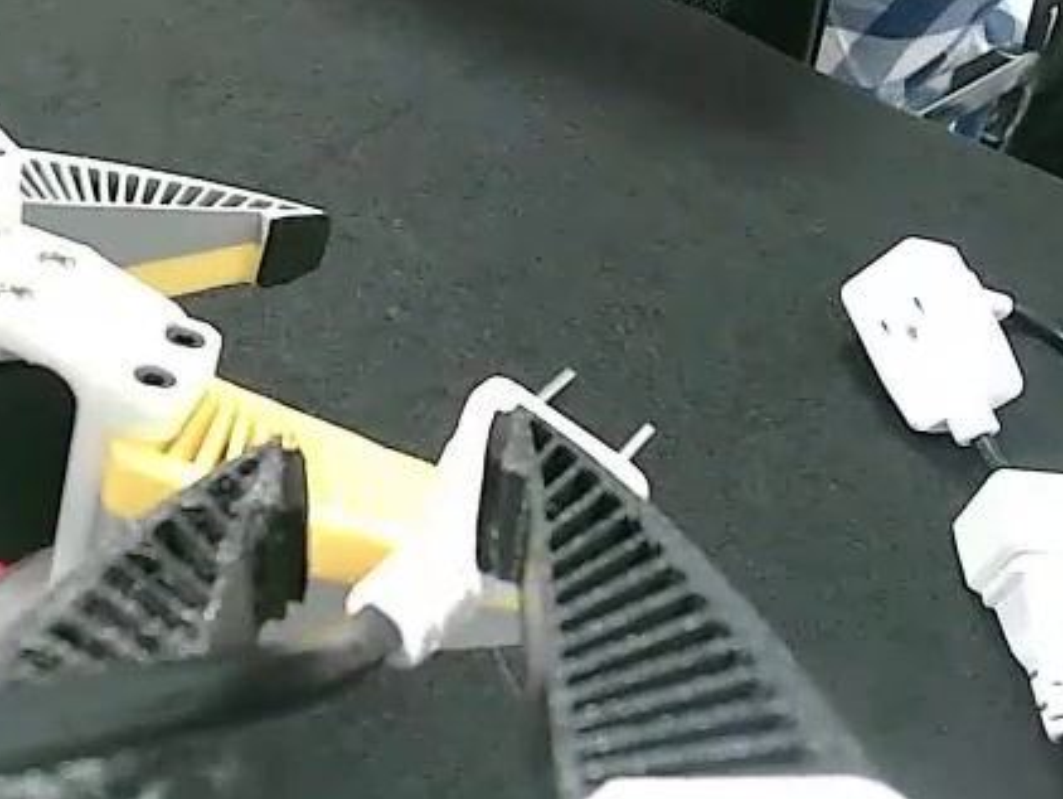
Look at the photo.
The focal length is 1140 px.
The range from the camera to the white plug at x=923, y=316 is 304 millimetres.
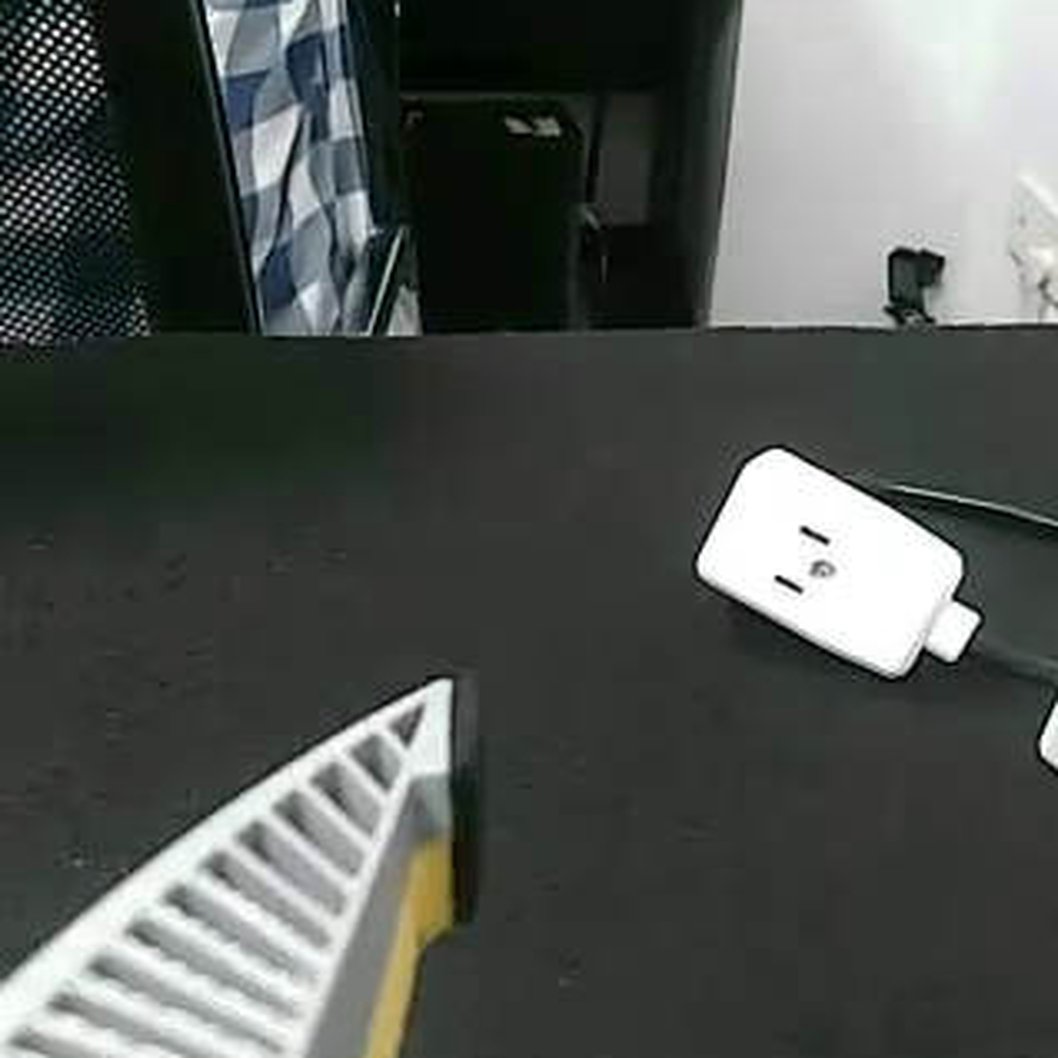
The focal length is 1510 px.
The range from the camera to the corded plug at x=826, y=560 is 284 millimetres.
